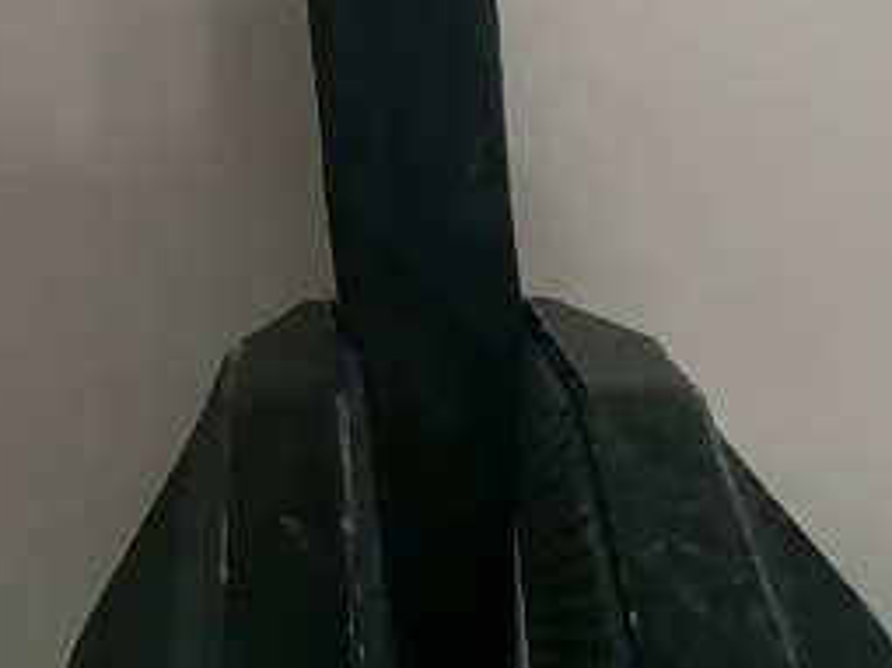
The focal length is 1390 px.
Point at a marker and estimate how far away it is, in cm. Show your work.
Pixel: (404, 29)
Edges: (341, 290), (515, 274)
Size in the image = √((515 − 341)² + (290 − 274)²) = 175 px
Real size ≈ 1.2 cm
Distance = focal length × real size / size in the image = 1390 × 1.2 / 175 = 9.5 cm
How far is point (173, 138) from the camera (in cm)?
10.4
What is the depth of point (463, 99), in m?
0.093
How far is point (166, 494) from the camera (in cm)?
7.4
